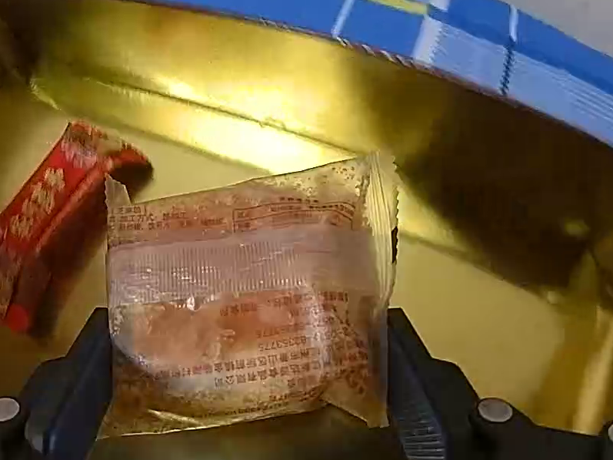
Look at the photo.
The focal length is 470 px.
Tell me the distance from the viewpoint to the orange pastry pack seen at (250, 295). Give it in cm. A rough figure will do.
11cm
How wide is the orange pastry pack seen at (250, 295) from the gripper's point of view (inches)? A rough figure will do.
3in
